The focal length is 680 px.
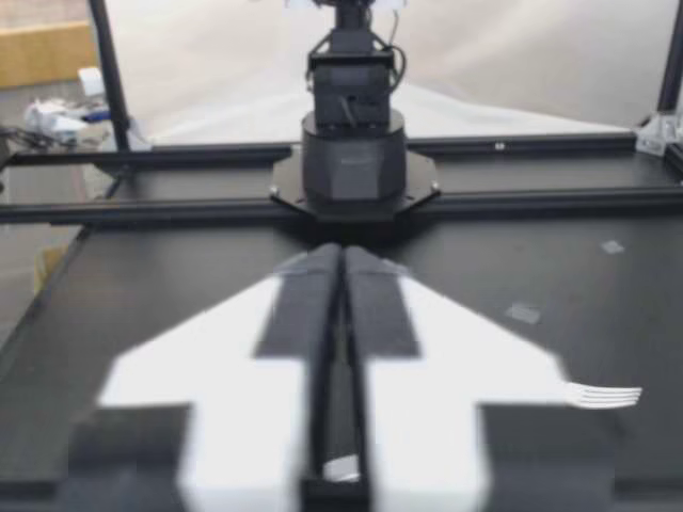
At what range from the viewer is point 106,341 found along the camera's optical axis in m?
0.613

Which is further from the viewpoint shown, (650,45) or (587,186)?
(650,45)

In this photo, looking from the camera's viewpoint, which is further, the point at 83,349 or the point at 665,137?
the point at 665,137

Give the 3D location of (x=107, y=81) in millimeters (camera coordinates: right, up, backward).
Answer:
(-308, 246, -904)

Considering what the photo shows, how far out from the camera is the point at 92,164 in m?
0.967

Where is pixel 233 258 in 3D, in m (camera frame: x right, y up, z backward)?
(-0.114, 0.008, -0.736)

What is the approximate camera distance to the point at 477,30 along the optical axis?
1.111m

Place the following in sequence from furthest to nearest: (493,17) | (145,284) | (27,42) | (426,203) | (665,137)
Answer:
(27,42)
(493,17)
(665,137)
(426,203)
(145,284)

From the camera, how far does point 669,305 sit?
639 millimetres

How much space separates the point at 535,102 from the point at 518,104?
0.028 m

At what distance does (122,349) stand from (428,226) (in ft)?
1.215

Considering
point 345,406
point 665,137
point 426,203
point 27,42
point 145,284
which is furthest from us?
point 27,42

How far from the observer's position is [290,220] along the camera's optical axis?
0.813m

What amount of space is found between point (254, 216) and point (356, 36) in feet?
0.792

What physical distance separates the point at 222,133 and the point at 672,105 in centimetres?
67.5

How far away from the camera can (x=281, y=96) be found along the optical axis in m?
1.086

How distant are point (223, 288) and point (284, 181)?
0.211m

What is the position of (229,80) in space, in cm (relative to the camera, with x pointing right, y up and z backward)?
(-16.7, 28.7, -104.9)

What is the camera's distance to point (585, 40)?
108.8cm

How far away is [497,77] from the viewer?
1.153m

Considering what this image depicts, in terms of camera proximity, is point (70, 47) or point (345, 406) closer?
point (345, 406)

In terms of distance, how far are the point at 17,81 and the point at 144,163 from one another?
12.284 feet

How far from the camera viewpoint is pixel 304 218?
807 millimetres
